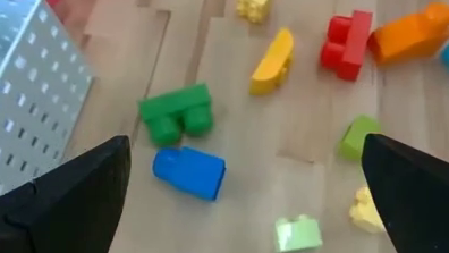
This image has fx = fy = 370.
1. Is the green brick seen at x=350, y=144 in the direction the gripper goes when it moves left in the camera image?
No
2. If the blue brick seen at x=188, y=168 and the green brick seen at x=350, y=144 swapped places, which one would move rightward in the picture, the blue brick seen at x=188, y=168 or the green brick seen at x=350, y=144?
The blue brick
